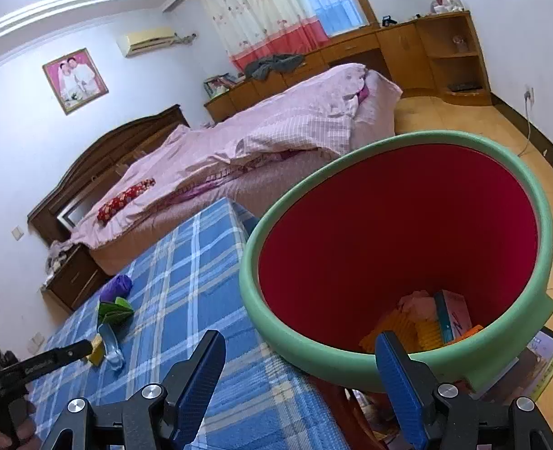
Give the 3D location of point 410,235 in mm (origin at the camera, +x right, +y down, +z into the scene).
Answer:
(161, 9, 312)

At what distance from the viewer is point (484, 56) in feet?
4.463

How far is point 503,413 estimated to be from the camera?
0.049 metres

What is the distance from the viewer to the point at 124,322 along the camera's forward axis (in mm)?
313

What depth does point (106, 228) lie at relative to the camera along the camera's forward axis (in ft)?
5.072

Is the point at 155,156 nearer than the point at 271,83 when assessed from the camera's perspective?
Yes

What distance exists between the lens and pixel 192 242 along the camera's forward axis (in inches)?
15.48

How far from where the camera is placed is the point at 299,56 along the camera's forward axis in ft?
8.986

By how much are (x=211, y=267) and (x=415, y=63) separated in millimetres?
2837

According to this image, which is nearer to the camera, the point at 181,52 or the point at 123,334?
the point at 123,334

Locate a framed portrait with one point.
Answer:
(76, 80)

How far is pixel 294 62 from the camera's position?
277.6 centimetres

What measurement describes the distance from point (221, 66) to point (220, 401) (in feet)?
13.412

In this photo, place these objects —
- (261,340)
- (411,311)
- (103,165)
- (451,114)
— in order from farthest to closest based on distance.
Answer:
(103,165)
(451,114)
(411,311)
(261,340)

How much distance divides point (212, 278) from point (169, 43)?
392.0cm

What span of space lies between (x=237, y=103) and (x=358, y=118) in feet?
9.374

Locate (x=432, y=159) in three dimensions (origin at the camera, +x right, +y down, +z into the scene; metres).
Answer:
(0.155, -0.071, 0.248)

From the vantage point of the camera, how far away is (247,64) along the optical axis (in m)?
3.141
